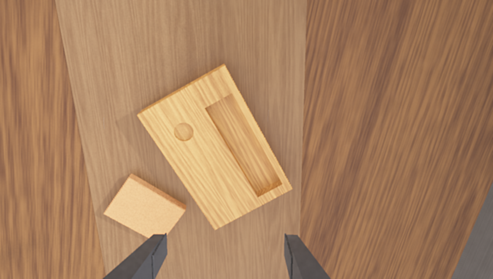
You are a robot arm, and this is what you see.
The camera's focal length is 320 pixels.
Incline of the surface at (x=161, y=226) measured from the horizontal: 0 degrees
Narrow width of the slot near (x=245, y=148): 2.7 centimeters
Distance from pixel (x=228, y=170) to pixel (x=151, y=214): 9.0 centimeters
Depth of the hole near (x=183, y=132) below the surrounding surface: 0.4 centimeters
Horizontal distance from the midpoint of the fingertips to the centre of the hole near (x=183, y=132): 3.7 centimeters
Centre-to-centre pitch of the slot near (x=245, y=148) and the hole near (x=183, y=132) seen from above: 5.7 centimeters
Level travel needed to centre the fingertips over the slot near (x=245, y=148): 2.4 centimeters
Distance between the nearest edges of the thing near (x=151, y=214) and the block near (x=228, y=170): 1.6 centimeters
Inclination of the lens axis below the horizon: 72 degrees
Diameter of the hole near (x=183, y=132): 1.7 centimeters
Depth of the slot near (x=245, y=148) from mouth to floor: 1.2 centimeters
